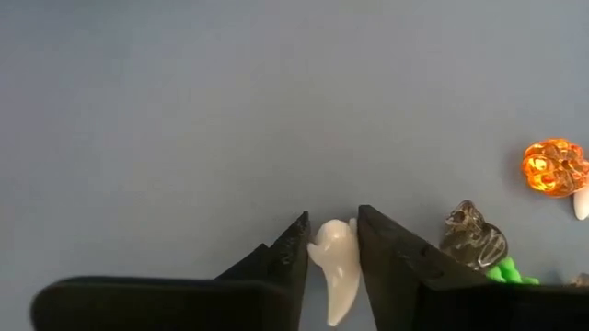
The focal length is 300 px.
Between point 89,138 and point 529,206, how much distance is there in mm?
171

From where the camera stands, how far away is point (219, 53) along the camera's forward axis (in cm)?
11.4

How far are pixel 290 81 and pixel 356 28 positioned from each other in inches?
1.46

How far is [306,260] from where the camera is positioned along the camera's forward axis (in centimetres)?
9.7

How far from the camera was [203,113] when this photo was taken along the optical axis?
0.11m

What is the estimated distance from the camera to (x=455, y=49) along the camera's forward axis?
0.420ft

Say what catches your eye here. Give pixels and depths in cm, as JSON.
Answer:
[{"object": "small white decoration", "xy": [336, 269], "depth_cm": 10.0}, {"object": "orange pumpkin-like trinket", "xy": [555, 167], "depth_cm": 11.6}]

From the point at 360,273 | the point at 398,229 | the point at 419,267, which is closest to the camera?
the point at 419,267

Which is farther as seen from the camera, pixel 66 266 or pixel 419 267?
pixel 66 266

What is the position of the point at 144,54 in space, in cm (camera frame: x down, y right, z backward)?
(-4.2, -5.6, -11.0)

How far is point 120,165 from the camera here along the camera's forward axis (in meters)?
0.10

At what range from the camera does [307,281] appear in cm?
10.5

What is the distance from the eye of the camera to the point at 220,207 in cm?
10.5

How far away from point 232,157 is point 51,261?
0.07 meters

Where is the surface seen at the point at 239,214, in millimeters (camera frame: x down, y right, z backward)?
(16, -20, -106)

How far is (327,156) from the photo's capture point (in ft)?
0.37

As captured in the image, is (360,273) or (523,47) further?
(523,47)

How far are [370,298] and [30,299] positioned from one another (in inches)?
4.18
